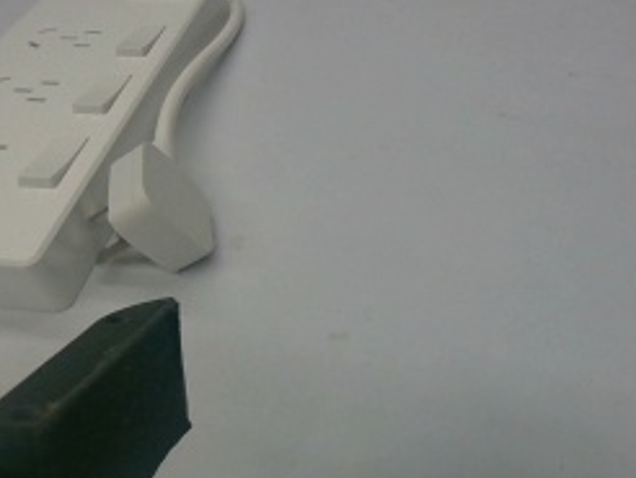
Does the white plug near [161, 218] have a width larger than 0.07 m? -> No.
depth from camera for the white plug near [161, 218]
Answer in meters. A rough figure will do. -> ~0.18 m.
